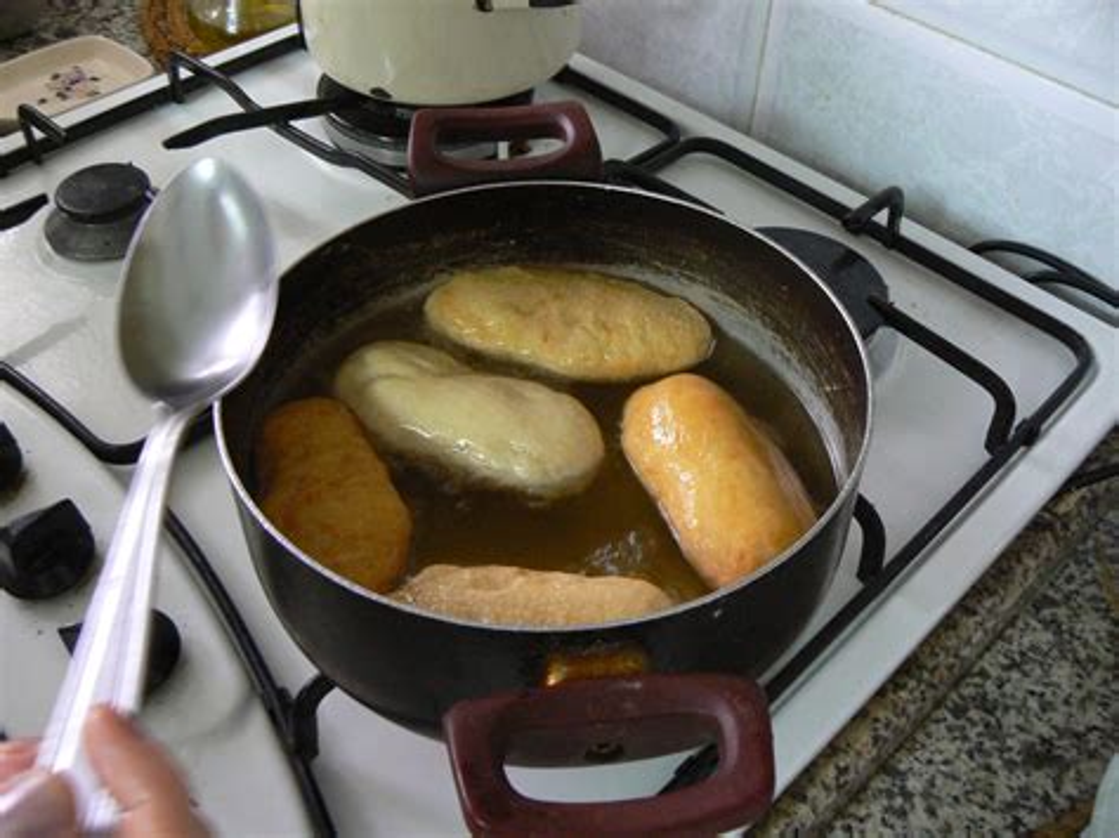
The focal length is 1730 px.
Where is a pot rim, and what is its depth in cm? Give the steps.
Pixel: (610, 624)
Opposite edges: (223, 468), (869, 397)
Apparent span = √((869 − 223)² + (468 − 397)²) = 650 px
Physical span ≈ 20.3 cm
Depth = focal length × physical span ÷ apparent span = 1730 × 20.3 ÷ 650 = 54.0 cm
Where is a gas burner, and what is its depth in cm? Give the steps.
Pixel: (395, 126)
Opposite edges: (324, 121), (529, 102)
Apparent span = √((529 − 324)² + (121 − 102)²) = 206 px
Physical span ≈ 9.7 cm
Depth = focal length × physical span ÷ apparent span = 1730 × 9.7 ÷ 206 = 81.5 cm
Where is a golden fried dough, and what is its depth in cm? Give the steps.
Pixel: (570, 322)
Opposite edges: (426, 303), (709, 343)
Apparent span = √((709 − 426)² + (343 − 303)²) = 286 px
Physical span ≈ 11.2 cm
Depth = focal length × physical span ÷ apparent span = 1730 × 11.2 ÷ 286 = 67.7 cm
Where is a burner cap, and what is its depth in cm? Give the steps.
Pixel: (836, 272)
Opposite edges: (761, 227), (884, 322)
Apparent span = √((884 − 761)² + (322 − 227)²) = 155 px
Physical span ≈ 6.6 cm
Depth = focal length × physical span ÷ apparent span = 1730 × 6.6 ÷ 155 = 73.7 cm
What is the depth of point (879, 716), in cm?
60.4
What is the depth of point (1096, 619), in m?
0.660
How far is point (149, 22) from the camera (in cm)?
96.4
